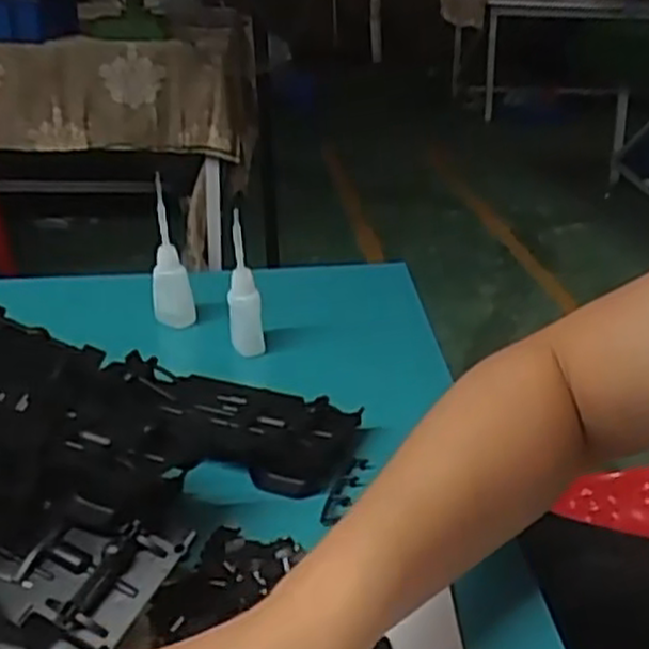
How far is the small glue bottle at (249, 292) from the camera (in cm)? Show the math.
Edge pixels: (235, 208), (249, 357)
Real size ≈ 11.1 cm
Size in the image = sqrt((249 - 235)^2 + (357 - 208)^2) = 150 px
Focal length ≈ 840 px
Depth = focal length * real size / size in the image = 840 * 11.1 / 150 = 62.2 cm
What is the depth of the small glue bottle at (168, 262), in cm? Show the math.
Edge pixels: (155, 172), (186, 327)
Real size ≈ 12.3 cm
Size in the image = sqrt((186 - 155)^2 + (327 - 172)^2) = 158 px
Depth = focal length * real size / size in the image = 840 * 12.3 / 158 = 65.4 cm
